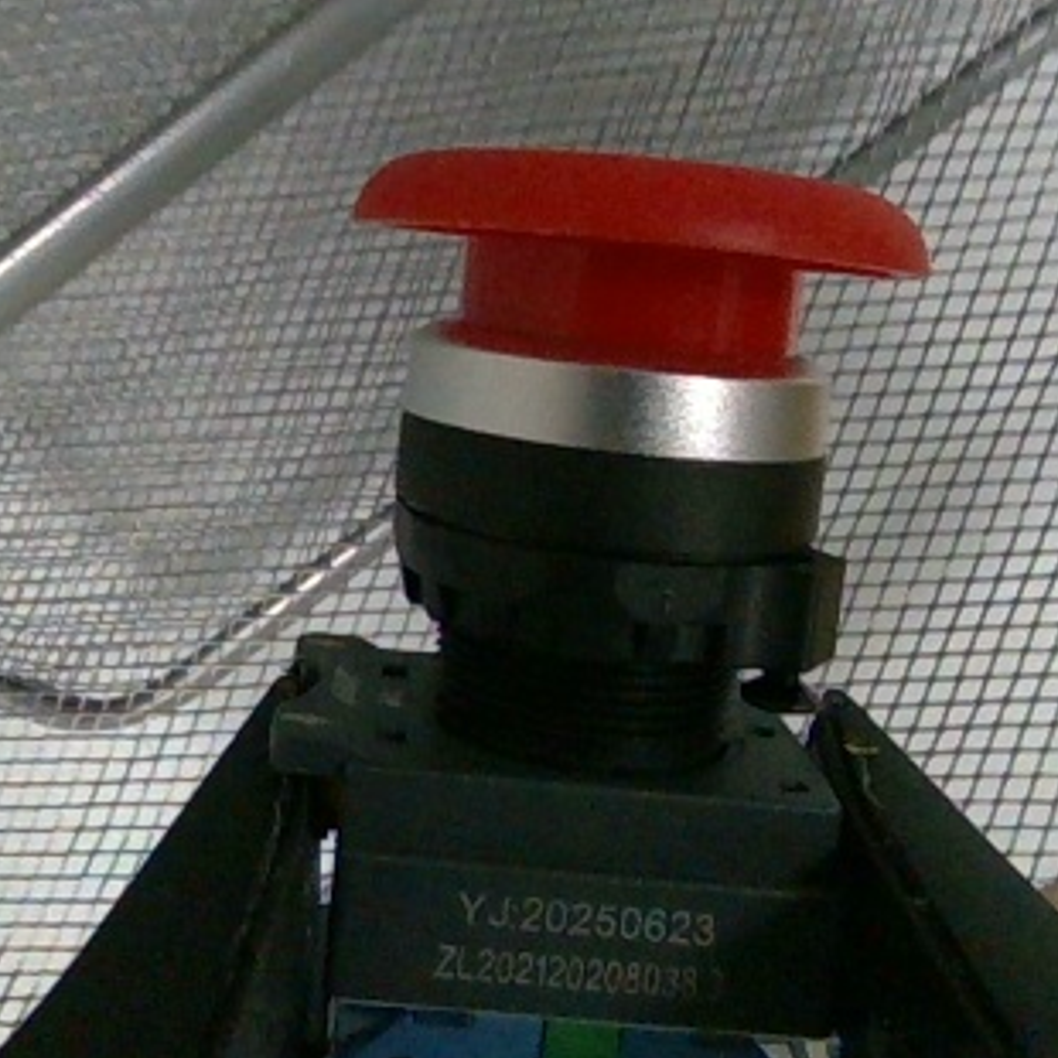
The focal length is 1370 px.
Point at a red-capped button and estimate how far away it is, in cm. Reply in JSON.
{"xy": [616, 261], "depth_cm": 8.4}
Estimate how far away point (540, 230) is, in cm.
8.1
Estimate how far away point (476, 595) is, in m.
0.088
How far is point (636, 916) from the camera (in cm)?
8.3
